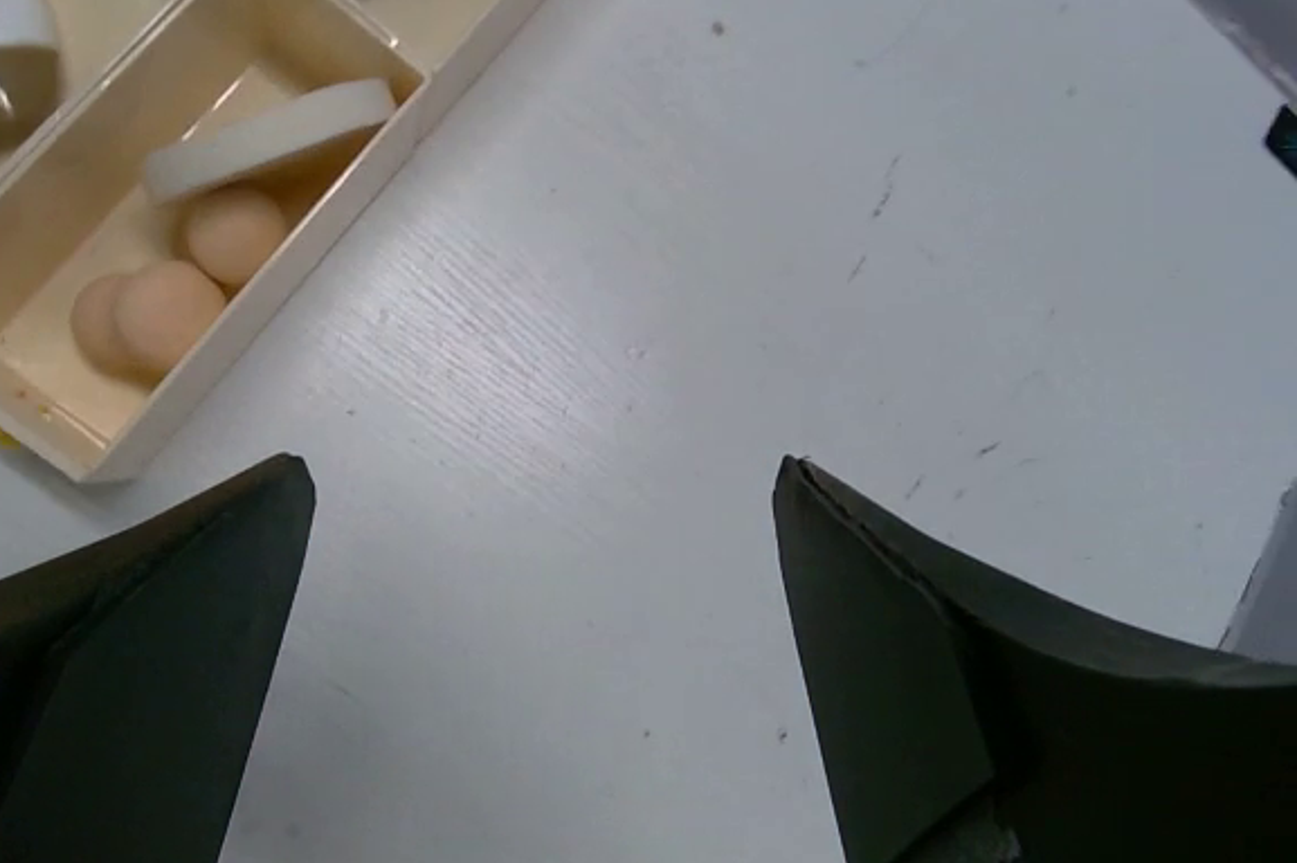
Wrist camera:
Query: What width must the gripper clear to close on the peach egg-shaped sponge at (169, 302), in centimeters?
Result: About 3.4 centimeters.
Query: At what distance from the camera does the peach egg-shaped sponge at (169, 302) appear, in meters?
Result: About 0.287 meters.
